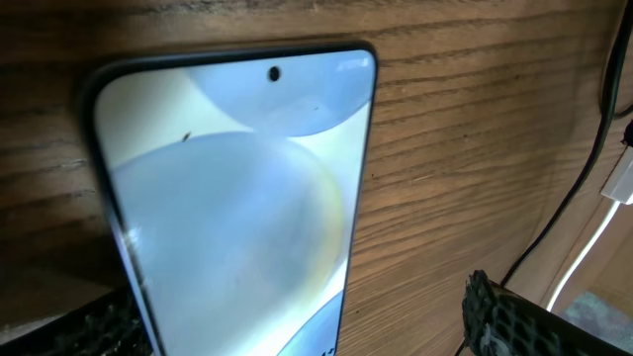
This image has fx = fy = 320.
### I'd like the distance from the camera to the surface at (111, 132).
approximately 6.6 centimeters

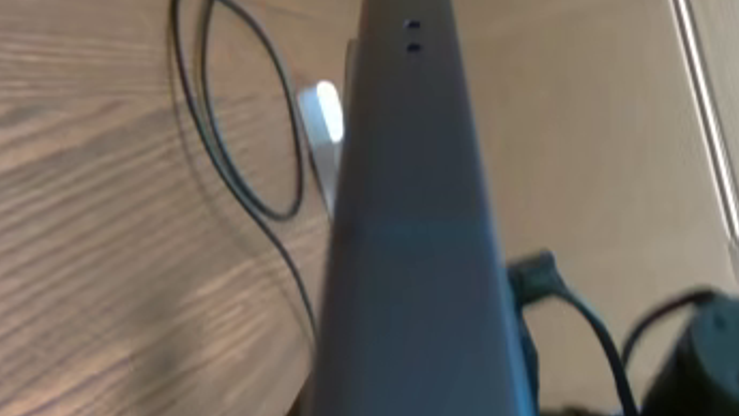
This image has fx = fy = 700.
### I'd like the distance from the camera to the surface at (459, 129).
approximately 9.1 centimeters

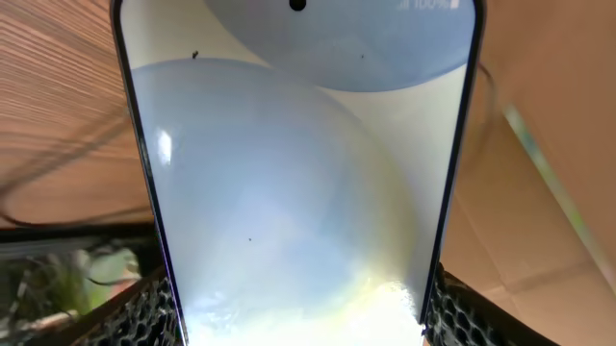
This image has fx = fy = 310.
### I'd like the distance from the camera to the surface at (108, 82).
approximately 21.6 centimeters

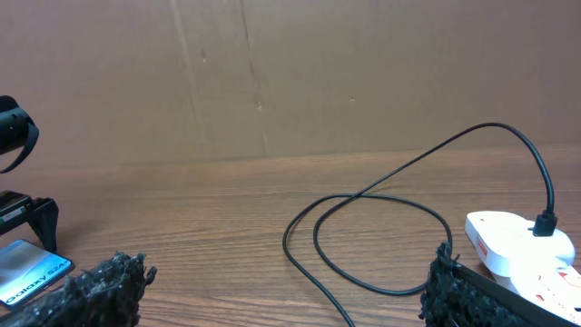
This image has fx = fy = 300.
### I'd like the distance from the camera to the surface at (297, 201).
approximately 48.5 centimeters

